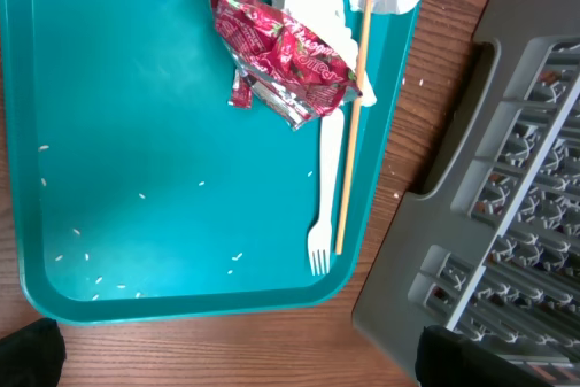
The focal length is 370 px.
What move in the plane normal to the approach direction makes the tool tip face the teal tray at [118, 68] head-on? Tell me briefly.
Roughly 86 millimeters left and 45 millimeters up.
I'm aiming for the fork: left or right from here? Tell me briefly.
Looks like right.
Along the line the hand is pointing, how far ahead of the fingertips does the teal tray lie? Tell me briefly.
208 millimeters along the approach axis.
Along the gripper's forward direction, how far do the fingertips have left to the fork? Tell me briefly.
243 millimeters or so.
